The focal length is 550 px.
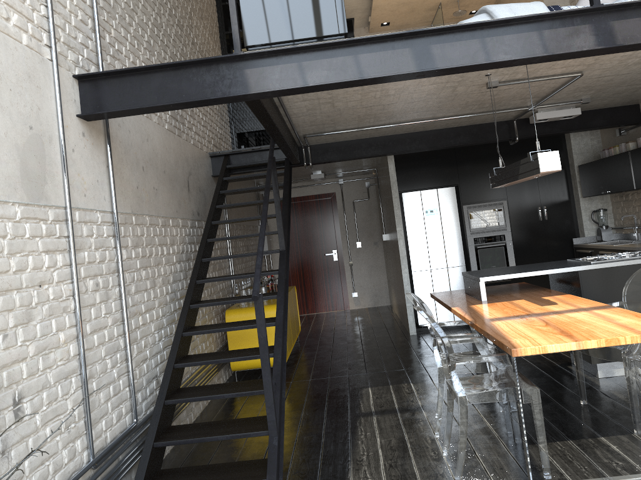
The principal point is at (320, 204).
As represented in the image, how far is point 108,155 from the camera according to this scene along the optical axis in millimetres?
3483

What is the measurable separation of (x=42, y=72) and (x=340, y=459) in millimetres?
2843

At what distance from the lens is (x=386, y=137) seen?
6354mm

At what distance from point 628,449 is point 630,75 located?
10.3ft

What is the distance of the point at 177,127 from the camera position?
523cm

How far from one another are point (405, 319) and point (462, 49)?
5.13 meters

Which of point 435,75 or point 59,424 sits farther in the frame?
point 435,75

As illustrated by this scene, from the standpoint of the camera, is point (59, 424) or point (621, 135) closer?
point (59, 424)

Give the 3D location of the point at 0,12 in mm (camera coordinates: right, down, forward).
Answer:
(-1463, -875, 2531)

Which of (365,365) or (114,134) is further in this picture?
(365,365)

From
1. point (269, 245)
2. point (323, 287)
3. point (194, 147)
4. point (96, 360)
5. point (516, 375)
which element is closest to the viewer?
point (516, 375)

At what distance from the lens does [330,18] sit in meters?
3.21

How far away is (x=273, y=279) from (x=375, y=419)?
2.69m

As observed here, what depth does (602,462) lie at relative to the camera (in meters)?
3.04

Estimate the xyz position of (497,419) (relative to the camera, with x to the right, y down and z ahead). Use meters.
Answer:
(1.23, 1.51, 3.86)

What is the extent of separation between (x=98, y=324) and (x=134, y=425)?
71 cm

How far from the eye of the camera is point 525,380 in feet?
10.2

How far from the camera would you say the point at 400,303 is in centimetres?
812

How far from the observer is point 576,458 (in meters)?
3.12

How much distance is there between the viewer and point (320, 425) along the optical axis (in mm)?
4186

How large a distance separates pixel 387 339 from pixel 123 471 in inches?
176

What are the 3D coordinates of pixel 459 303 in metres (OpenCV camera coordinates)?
(1.14, 0.82, 4.55)

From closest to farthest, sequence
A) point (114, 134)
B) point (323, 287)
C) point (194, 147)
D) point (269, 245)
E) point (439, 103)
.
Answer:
point (114, 134) → point (439, 103) → point (194, 147) → point (269, 245) → point (323, 287)
